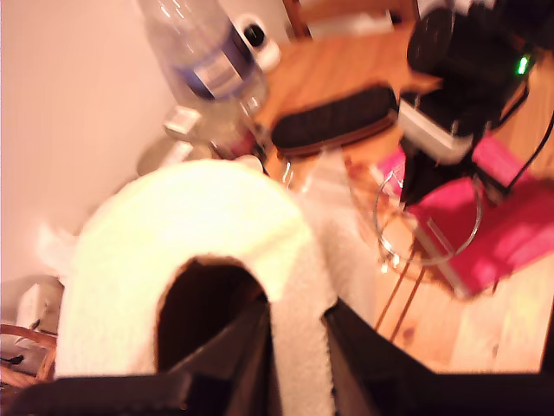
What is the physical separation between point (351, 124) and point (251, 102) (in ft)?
0.924

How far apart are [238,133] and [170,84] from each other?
0.242m

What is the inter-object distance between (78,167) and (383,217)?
555 mm

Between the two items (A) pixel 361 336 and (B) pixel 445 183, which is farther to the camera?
(B) pixel 445 183

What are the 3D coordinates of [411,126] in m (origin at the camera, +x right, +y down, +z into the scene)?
(0.118, -0.079, 0.360)

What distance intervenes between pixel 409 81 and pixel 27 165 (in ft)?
2.228

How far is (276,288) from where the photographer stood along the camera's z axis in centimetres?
10.7

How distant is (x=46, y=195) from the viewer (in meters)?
0.694

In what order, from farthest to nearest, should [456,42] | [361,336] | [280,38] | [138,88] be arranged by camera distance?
1. [280,38]
2. [138,88]
3. [456,42]
4. [361,336]

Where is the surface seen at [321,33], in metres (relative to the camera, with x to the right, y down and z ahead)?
(0.099, -0.459, 1.007)

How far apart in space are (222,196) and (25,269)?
0.725m

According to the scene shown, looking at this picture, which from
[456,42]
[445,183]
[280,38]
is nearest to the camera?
[456,42]

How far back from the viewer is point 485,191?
0.409 meters

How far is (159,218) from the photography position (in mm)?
110

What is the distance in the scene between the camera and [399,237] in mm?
567

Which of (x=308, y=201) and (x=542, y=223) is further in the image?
(x=308, y=201)

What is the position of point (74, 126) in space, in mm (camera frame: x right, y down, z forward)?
(-377, -155, 710)

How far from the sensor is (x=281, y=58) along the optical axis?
0.946 meters

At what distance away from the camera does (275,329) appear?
0.107 meters

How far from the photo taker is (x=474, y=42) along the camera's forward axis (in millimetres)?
332

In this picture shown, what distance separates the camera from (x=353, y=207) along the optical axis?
62.9 centimetres

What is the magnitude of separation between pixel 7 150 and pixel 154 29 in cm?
34.1
